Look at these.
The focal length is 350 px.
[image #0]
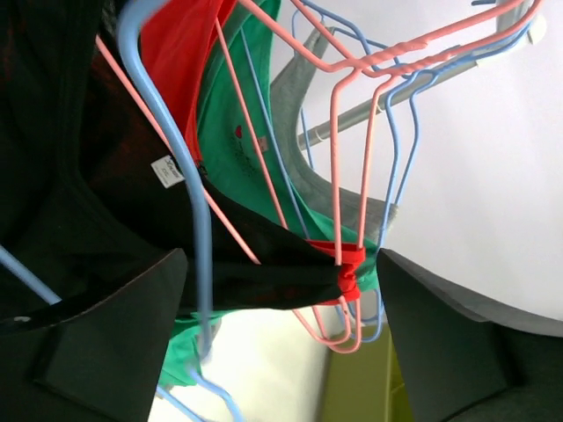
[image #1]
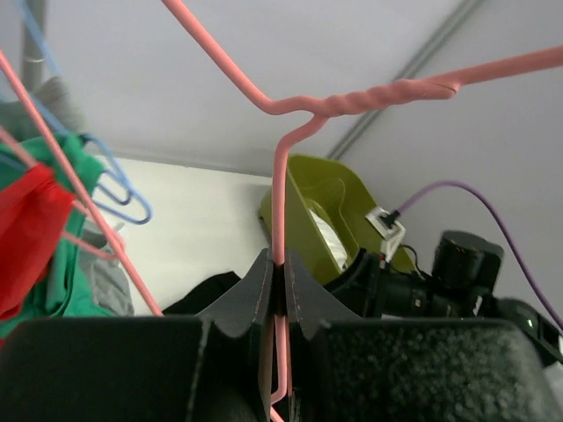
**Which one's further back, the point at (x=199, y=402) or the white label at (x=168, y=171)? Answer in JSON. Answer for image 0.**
{"value": "point at (x=199, y=402)"}

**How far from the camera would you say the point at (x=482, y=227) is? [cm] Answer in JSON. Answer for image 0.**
{"value_cm": 72.0}

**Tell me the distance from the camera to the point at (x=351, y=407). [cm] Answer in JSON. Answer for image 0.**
{"value_cm": 69.2}

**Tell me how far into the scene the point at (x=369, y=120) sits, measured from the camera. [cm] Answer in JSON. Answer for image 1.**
{"value_cm": 100.1}

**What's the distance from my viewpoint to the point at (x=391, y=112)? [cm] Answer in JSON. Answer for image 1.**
{"value_cm": 95.9}

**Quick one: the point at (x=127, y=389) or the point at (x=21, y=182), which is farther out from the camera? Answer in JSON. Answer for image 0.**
{"value": "point at (x=21, y=182)"}

